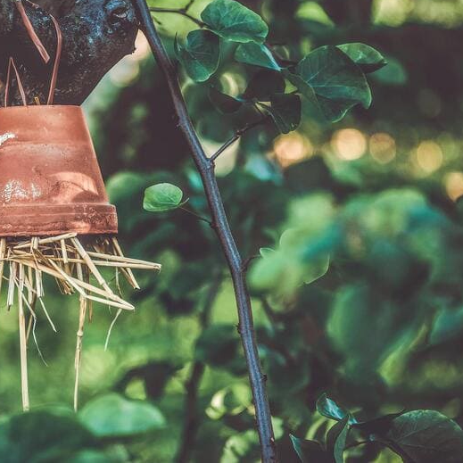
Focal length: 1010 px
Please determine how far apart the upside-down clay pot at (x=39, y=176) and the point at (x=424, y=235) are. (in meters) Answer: Straight line: 0.401 meters.
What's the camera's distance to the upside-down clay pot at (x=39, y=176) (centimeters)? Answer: 86.8 centimeters or so.
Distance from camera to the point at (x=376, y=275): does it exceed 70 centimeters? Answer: No.
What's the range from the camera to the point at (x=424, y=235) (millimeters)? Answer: Somewhere near 547 millimeters.
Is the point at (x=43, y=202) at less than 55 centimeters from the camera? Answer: No.
